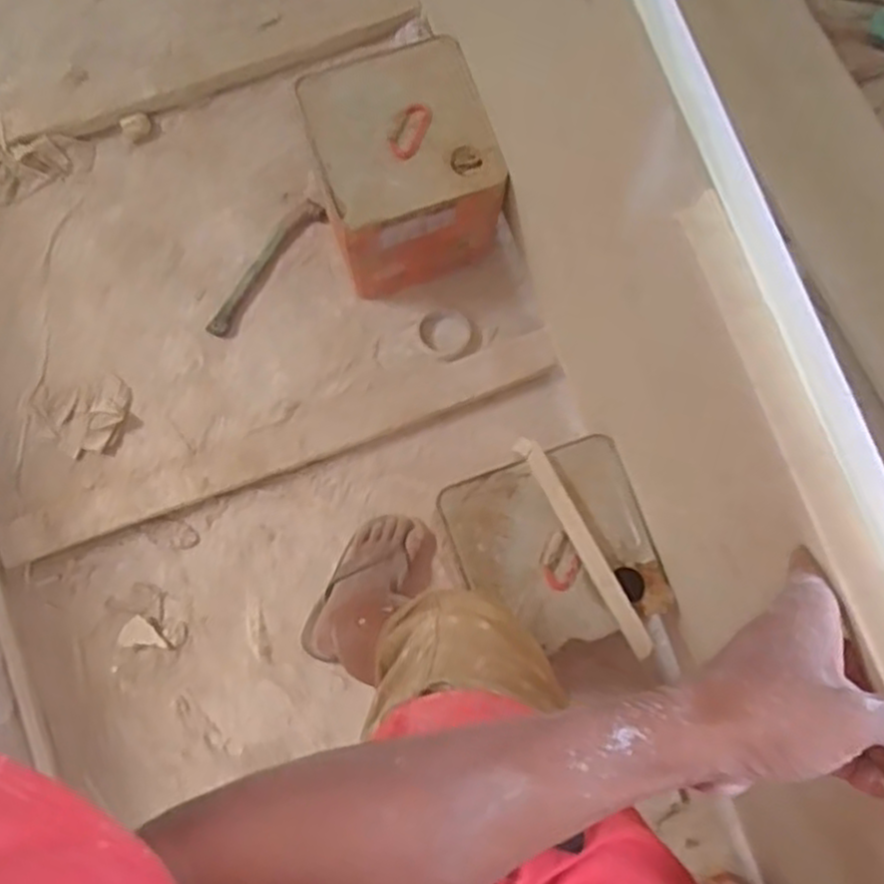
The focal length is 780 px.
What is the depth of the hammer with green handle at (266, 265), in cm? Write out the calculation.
Edge pixels: (317, 204), (209, 333)
Real span ~ 26.9 cm
Apparent span = sqrt((317 - 209)**2 + (333 - 204)**2) = 168 px
Distance = focal length * real span / apparent span = 780 * 26.9 / 168 = 124.9 cm
